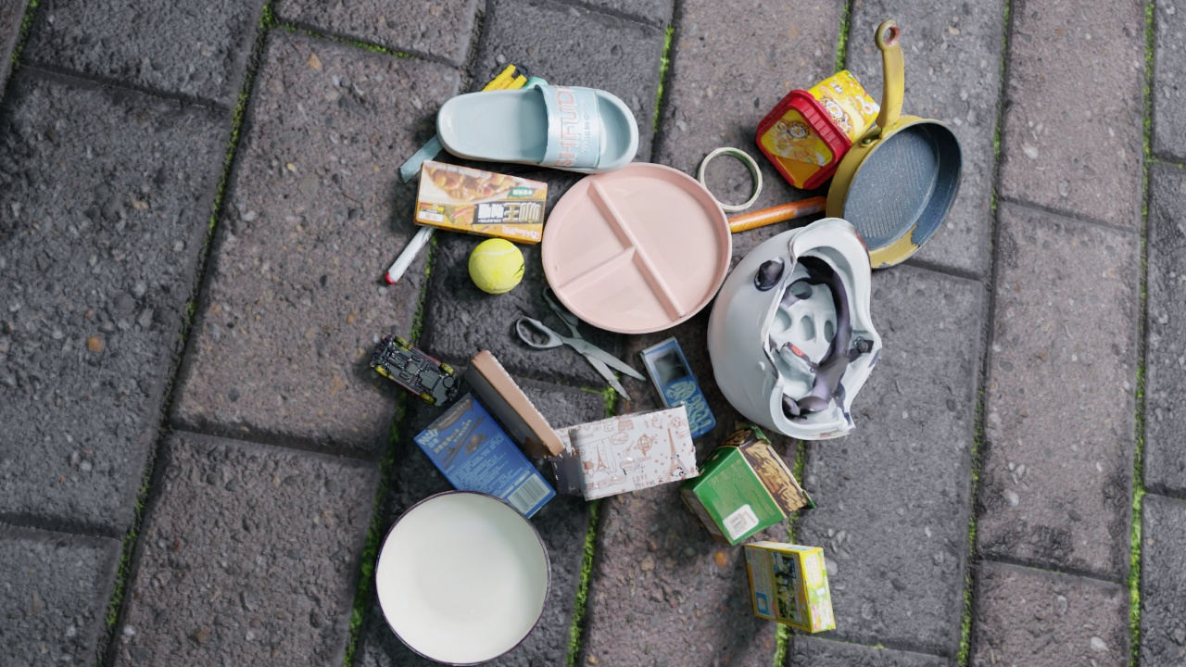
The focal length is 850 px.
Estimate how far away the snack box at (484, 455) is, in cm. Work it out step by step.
Edges: (441, 414), (530, 518)
Real size across the view ≈ 15.8 cm
Size in pixels = √((530 - 441)² + (518 - 414)²) = 137 px
Distance from the camera = focal length × real size / size in pixels = 850 × 15.8 / 137 = 98.0 cm
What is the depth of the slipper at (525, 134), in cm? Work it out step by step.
Edges: (437, 114), (639, 138)
Real size across the view ≈ 24.4 cm
Size in pixels = √((639 - 437)² + (138 - 114)²) = 203 px
Distance from the camera = focal length × real size / size in pixels = 850 × 24.4 / 203 = 102.2 cm
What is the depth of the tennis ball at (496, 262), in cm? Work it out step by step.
Edges: (468, 266), (524, 266)
Real size across the view ≈ 6.7 cm
Size in pixels = 524 - 468 = 56 px
Distance from the camera = focal length × real size / size in pixels = 850 × 6.7 / 56 = 101.7 cm
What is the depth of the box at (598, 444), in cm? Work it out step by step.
Edges: (473, 389), (695, 454)
Real size across the view ≈ 25.6 cm
Size in pixels = √((695 - 473)² + (454 - 389)²) = 231 px
Distance from the camera = focal length × real size / size in pixels = 850 × 25.6 / 231 = 94.2 cm
